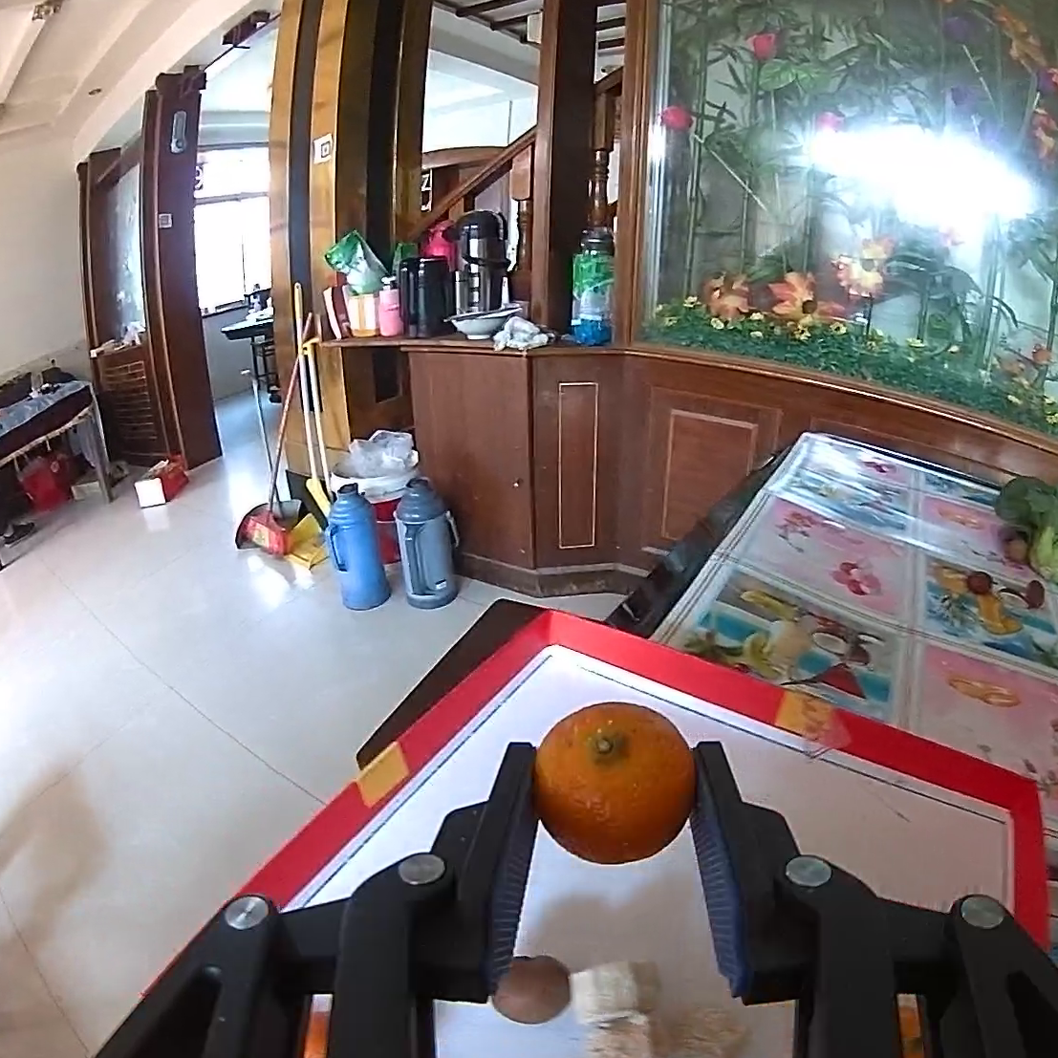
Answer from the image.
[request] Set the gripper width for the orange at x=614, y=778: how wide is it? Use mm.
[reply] Edge to edge, the orange at x=614, y=778 spans 30 mm.
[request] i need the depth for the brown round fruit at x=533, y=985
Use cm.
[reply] The camera is separated from the brown round fruit at x=533, y=985 by 14.7 cm.
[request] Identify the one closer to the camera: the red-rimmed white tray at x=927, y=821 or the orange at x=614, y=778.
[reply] Comparing the red-rimmed white tray at x=927, y=821 and the orange at x=614, y=778, the smaller distance from the camera belongs to the orange.
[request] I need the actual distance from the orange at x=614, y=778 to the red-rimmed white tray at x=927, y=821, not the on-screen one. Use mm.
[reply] The distance from the orange at x=614, y=778 to the red-rimmed white tray at x=927, y=821 is 201 mm.
